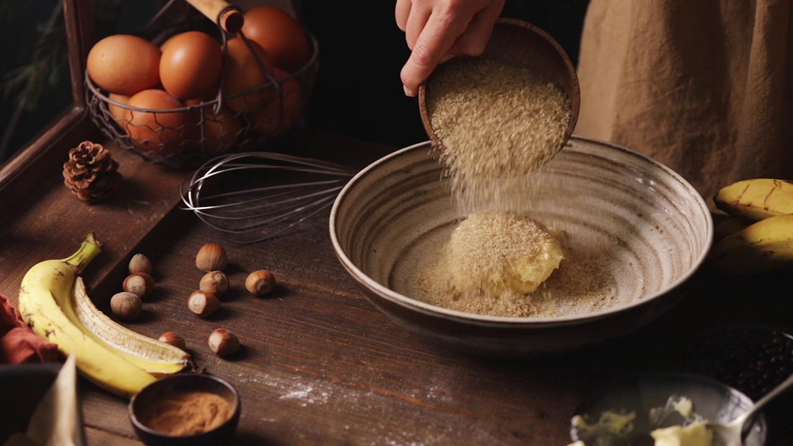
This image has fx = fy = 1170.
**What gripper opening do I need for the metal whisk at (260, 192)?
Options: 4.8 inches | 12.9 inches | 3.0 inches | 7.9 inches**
3.0 inches

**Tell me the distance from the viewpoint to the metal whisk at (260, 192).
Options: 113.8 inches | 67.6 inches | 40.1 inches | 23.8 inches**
40.1 inches

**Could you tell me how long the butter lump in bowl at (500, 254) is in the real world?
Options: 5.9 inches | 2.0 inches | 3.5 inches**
3.5 inches

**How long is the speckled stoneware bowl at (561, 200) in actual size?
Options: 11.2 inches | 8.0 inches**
11.2 inches

